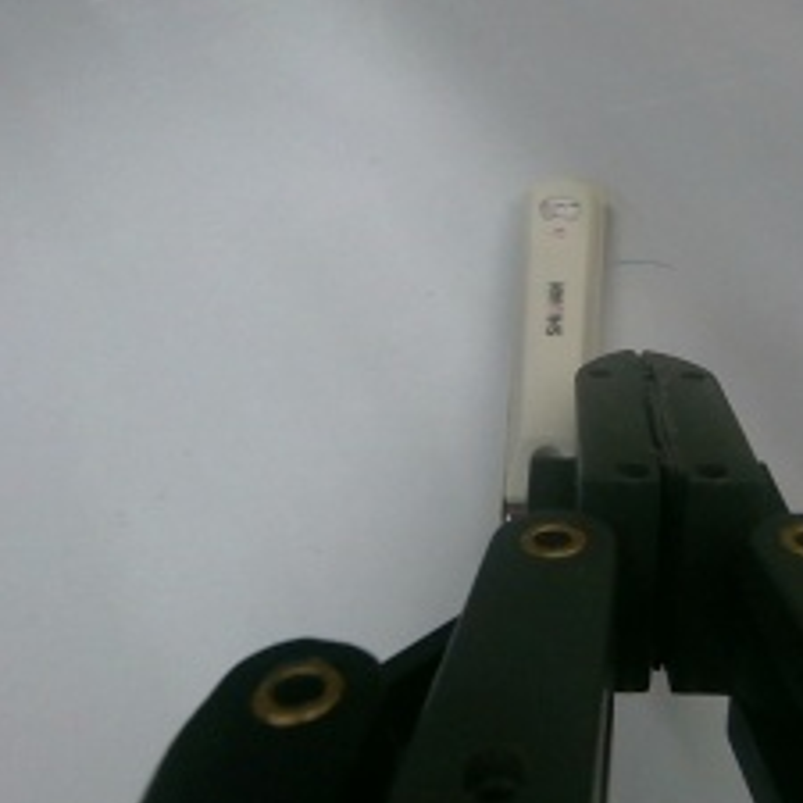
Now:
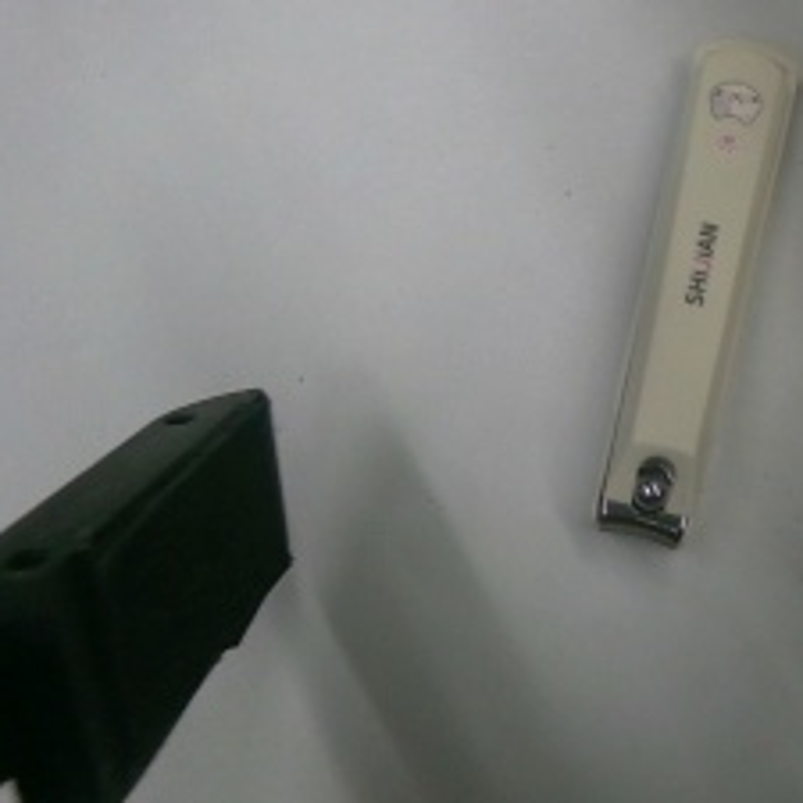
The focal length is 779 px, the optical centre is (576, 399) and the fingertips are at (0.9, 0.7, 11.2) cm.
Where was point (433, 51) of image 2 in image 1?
[317, 204]
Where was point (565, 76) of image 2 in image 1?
[426, 215]
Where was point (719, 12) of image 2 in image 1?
[541, 165]
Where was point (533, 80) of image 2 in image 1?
[400, 218]
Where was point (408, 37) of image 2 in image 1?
[296, 195]
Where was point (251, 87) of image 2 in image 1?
[157, 235]
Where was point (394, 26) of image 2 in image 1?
[284, 189]
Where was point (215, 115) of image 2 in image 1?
[121, 257]
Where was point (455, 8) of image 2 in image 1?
[335, 175]
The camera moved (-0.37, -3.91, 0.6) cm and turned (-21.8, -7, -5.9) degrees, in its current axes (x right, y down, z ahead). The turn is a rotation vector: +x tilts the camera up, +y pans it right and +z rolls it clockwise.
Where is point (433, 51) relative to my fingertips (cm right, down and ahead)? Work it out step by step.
In image 1: (317, 204)
Lens distortion: small
Corrected for the turn = (317, 204) rotated by (21.8, 7, 5.9) degrees = (421, -177)
Parallax in y = -177 - 51 = -228 px
Pixels from centre = -177 - 399 = -576 px
Depth = (focal length · move down - pixels from centre · move ahead) / parallax = (779 · (-3.91) - (-576) · 0.6) / (-228) = (-3045.89 - (-345.6)) / (-228) = -2700.29 / (-228) = 11.8 cm
Right of the camera = (x - centre x) · depth / focal length = (433 - 576) · 11.8 / 779 = -2.2 cm
Down from the camera = (y - centre y) · depth / focal length = (51 - 399) · 11.8 / 779 = -5.3 cm
Offset = (right, down, depth) - fingertips = (-2.2, -5.3, 11.8) - (0.9, 0.7, 11.2) = (-3.1, -6.0, 0.6) cm
If I closed now, would that point be between the fingertips? no
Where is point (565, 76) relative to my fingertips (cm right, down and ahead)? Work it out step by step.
In image 1: (426, 215)
Lens distortion: small
Corrected for the turn = (426, 215) rotated by (21.8, 7, 5.9) degrees = (545, -155)
Parallax in y = -155 - 76 = -231 px
Pixels from centre = -155 - 399 = -554 px
Depth = (focal length · move down - pixels from centre · move ahead) / parallax = (779 · (-3.91) - (-554) · 0.6) / (-231) = (-3045.89 - (-332.4)) / (-231) = -2713.49 / (-231) = 11.7 cm
Right of the camera = (x - centre x) · depth / focal length = (565 - 576) · 11.7 / 779 = -0.2 cm
Down from the camera = (y - centre y) · depth / focal length = (76 - 399) · 11.7 / 779 = -4.9 cm
Offset = (right, down, depth) - fingertips = (-0.2, -4.9, 11.7) - (0.9, 0.7, 11.2) = (-1.1, -5.6, 0.5) cm
If I closed now, would that point be between the fingertips? no
